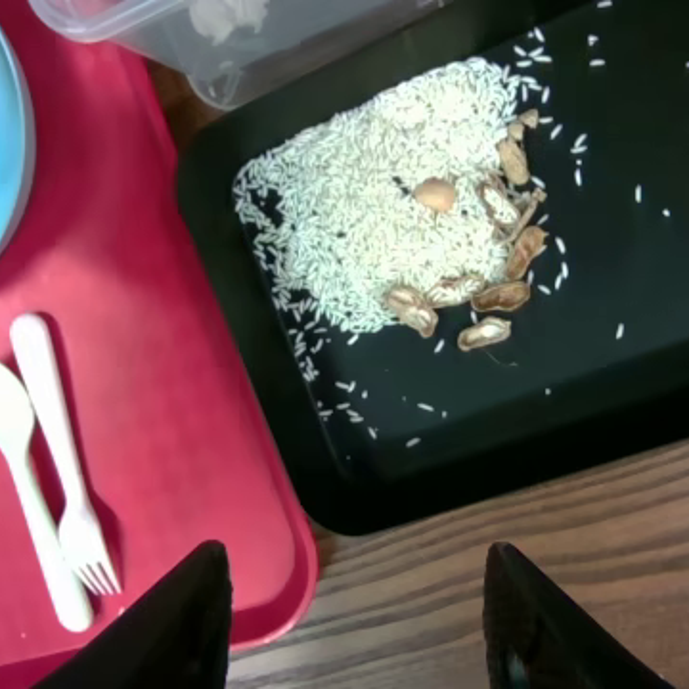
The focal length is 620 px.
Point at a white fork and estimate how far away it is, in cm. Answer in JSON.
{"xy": [83, 544], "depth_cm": 33.2}
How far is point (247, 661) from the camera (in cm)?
33.2
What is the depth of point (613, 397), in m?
0.275
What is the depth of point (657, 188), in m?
0.260
